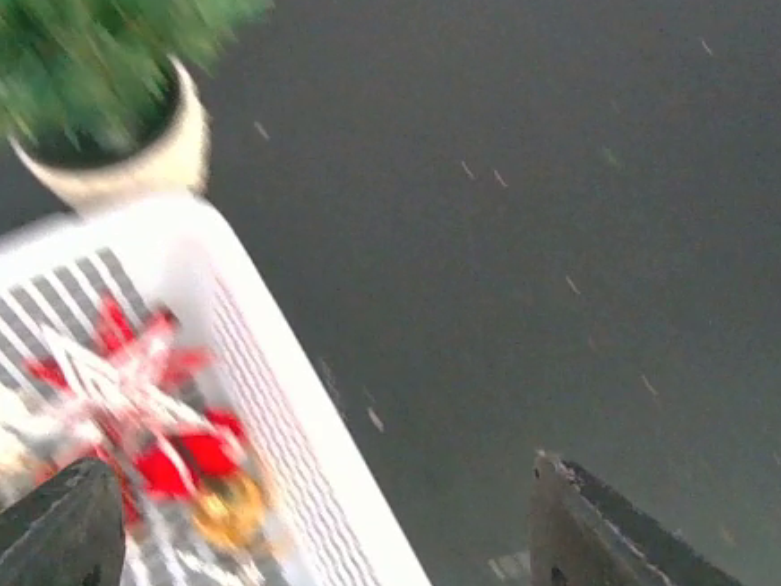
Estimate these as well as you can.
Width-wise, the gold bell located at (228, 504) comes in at 1.4 inches.
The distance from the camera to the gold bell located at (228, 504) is 12.8 inches.
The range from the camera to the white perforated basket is 12.7 inches.
